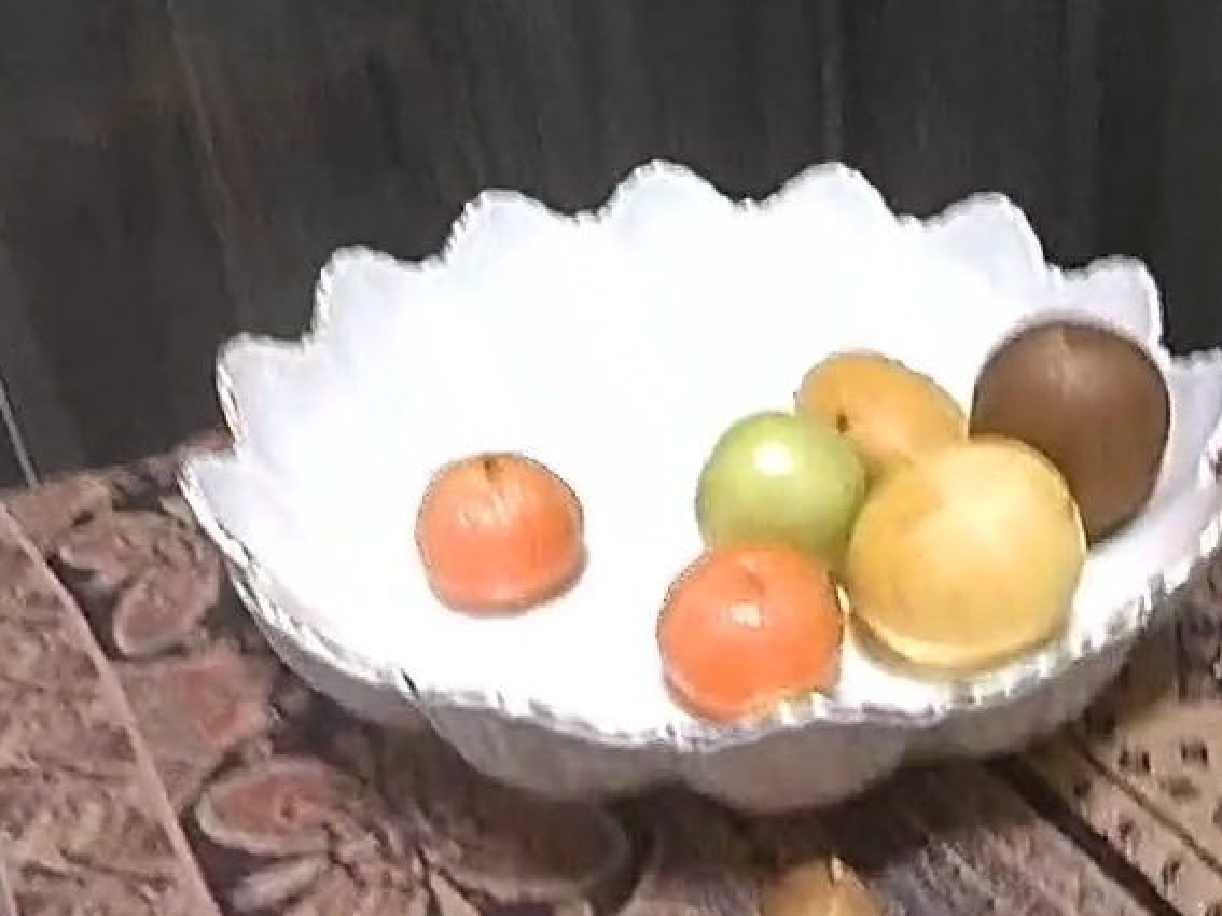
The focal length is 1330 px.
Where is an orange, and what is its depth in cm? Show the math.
Position in the image: (757, 623)
Edges: (660, 656), (838, 596)
Size in the image = sqrt((838 - 660)^2 + (656 - 596)^2) = 188 px
True size ≈ 4.6 cm
Distance from the camera = focal length * true size / size in the image = 1330 * 4.6 / 188 = 32.5 cm
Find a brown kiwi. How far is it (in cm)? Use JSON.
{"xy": [1067, 391], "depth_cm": 31.8}
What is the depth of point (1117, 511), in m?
0.332
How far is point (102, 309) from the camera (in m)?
0.525
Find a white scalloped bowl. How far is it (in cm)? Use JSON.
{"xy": [589, 341], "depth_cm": 44.8}
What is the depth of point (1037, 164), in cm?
55.0
